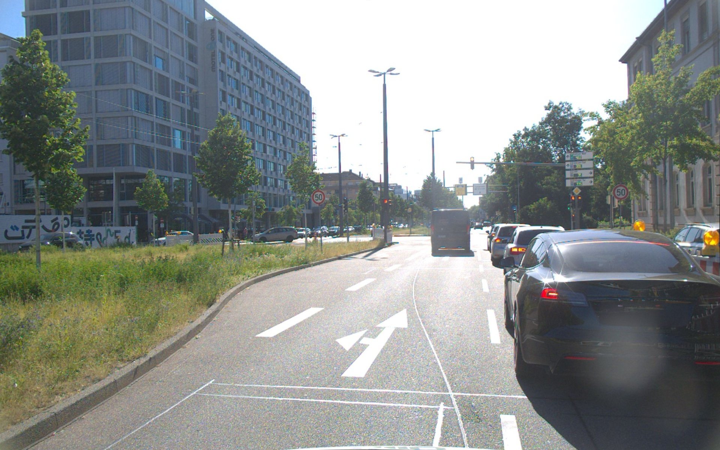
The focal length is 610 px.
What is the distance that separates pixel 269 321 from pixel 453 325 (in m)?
2.90

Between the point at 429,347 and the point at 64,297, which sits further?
the point at 64,297

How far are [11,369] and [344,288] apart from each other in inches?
348

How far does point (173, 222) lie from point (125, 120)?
12709 millimetres

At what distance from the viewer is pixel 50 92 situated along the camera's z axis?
1367cm

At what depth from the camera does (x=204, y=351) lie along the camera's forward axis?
7404 millimetres

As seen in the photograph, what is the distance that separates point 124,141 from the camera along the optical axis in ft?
235

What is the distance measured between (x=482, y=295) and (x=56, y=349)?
8.58 meters

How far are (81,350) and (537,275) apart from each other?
483 cm

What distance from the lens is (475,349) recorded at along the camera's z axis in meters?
7.48

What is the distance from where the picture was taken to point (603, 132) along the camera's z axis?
3126 cm

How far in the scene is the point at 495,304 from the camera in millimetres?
11399

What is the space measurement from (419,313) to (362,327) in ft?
5.41

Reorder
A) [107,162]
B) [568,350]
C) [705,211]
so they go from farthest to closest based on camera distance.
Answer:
[107,162], [705,211], [568,350]

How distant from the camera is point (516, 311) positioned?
8.54 meters

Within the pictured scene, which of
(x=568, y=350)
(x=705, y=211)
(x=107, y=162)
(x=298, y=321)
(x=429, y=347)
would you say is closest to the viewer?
(x=568, y=350)

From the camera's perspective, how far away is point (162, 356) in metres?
6.65

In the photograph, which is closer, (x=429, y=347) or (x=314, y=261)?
(x=429, y=347)

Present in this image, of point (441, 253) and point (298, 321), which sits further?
point (441, 253)

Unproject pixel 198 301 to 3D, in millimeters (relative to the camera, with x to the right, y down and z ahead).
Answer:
(-2885, 1326, 10466)

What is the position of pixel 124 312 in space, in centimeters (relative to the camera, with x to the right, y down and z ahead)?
(-373, 134, 935)

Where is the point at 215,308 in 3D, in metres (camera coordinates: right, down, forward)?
(-2.57, 1.42, 10.33)

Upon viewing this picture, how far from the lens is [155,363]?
253 inches
